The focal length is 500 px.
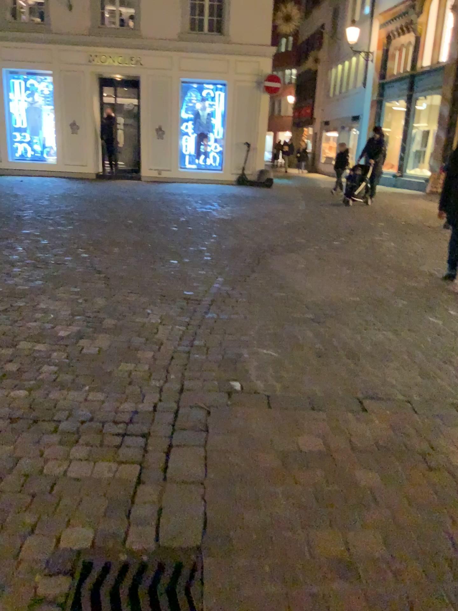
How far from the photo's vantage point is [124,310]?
3807 millimetres

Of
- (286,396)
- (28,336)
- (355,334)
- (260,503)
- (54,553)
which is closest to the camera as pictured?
(54,553)

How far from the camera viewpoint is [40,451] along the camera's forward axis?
2.10 m

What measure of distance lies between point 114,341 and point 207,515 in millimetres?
1681

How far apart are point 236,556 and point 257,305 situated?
259 centimetres

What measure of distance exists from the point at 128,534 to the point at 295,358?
65.4 inches

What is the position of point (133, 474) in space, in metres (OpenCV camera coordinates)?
(-0.37, 0.70, 1.99)

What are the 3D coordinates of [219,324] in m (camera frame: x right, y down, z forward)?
(-0.06, 0.19, 3.65)

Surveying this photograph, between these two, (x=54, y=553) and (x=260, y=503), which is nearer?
(x=54, y=553)

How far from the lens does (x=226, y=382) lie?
2793 mm

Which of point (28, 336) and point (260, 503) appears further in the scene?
point (28, 336)

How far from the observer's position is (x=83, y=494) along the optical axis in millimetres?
1869

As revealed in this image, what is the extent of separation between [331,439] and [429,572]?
0.76m

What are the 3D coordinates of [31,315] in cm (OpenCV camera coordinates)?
(-140, 12, 360)

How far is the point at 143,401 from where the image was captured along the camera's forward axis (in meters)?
2.56

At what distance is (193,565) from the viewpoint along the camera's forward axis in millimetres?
1586

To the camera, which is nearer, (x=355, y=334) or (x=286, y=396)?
(x=286, y=396)

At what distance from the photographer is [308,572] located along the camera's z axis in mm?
1556

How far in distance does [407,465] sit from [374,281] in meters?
2.92

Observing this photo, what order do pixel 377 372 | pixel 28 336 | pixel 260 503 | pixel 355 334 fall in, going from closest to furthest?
pixel 260 503
pixel 377 372
pixel 28 336
pixel 355 334

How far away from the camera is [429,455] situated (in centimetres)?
216

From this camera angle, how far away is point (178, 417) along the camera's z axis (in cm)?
242

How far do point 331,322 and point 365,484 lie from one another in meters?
1.86
